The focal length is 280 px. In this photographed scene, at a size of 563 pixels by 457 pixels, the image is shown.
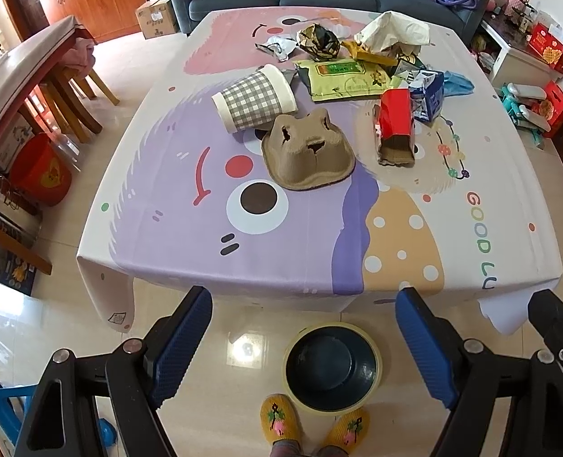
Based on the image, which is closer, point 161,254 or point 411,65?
point 161,254

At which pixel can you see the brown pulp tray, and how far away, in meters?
(308, 152), 0.290 meters

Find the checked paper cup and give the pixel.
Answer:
(254, 102)

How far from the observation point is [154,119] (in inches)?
15.36

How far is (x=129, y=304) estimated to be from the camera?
43.6cm

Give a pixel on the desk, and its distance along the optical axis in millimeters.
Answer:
[515,217], 273 millimeters

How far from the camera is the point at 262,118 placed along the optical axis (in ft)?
1.027

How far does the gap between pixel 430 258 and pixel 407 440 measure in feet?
2.806

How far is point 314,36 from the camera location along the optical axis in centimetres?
37.0

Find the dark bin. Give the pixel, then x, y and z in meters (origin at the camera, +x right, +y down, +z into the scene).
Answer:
(333, 373), at (0.148, 0.446, 0.758)

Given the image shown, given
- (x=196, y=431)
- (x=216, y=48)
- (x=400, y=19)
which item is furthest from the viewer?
(x=196, y=431)

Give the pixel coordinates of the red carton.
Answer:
(396, 127)

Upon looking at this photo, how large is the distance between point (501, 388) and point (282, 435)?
0.858 metres

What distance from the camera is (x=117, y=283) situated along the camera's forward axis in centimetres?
38.2

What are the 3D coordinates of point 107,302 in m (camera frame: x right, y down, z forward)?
(-0.289, 0.124, 0.382)

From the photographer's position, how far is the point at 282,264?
0.278 metres

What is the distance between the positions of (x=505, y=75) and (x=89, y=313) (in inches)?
105.69

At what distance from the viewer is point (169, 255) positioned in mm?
290

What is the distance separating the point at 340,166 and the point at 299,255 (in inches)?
4.45

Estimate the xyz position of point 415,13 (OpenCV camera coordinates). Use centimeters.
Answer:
(83.3, -137.6, 122.6)

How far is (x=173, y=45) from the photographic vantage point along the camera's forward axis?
70.97 inches

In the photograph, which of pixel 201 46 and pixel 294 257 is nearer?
pixel 294 257
